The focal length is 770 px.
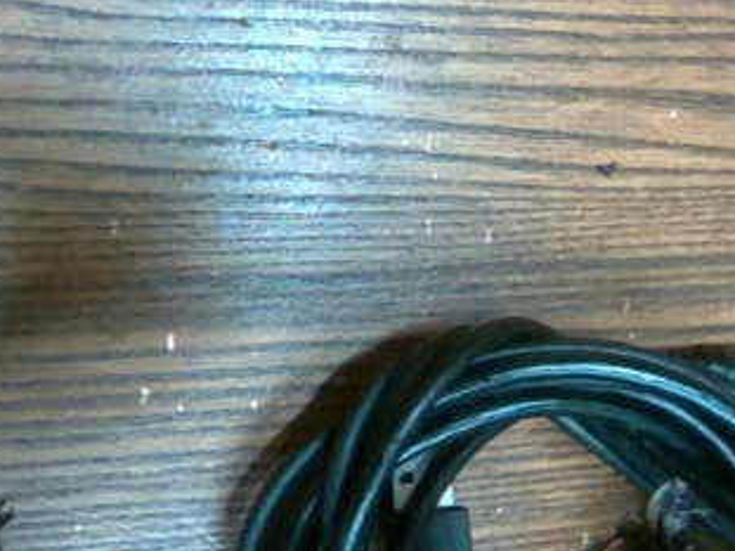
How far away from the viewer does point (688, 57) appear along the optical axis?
165 millimetres

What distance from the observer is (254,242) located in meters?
0.142

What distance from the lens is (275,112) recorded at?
0.462 ft

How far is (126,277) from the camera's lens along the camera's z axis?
5.33 inches

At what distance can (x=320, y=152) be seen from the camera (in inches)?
5.66

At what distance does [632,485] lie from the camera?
16.9 cm

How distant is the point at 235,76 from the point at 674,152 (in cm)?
9.4

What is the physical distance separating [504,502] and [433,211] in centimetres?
6.2

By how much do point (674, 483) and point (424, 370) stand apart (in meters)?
0.060

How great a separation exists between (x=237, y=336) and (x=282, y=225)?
0.022 meters

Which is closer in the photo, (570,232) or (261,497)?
(261,497)

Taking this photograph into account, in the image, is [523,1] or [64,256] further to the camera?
[523,1]

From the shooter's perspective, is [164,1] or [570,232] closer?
[164,1]

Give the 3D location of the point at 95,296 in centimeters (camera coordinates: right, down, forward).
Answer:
(-4.8, 0.4, 13.4)

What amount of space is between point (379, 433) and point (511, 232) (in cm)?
5.1

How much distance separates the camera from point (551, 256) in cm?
16.0

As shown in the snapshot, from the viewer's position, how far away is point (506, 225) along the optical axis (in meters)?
0.156

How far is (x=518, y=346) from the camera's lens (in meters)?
0.143

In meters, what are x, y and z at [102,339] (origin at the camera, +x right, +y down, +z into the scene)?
(-0.048, 0.011, 0.135)

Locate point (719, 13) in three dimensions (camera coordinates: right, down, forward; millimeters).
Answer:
(74, -56, 166)

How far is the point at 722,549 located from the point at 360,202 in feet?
0.285
